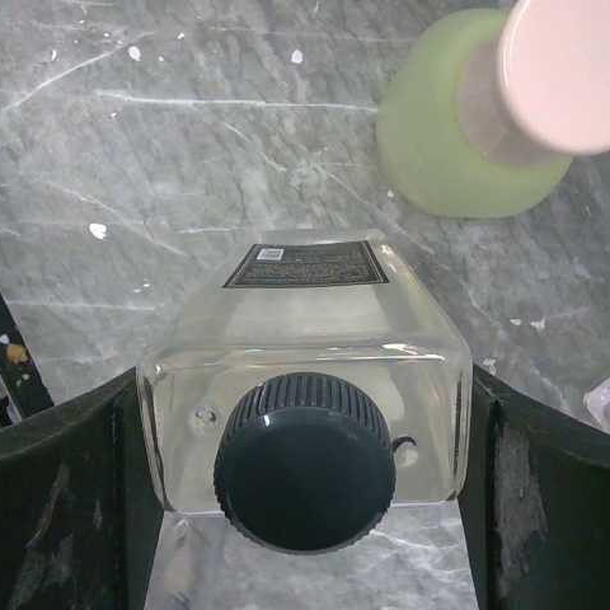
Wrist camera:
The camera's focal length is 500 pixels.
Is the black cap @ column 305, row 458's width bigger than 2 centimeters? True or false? True.
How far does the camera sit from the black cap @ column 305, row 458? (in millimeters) About 92 millimeters.
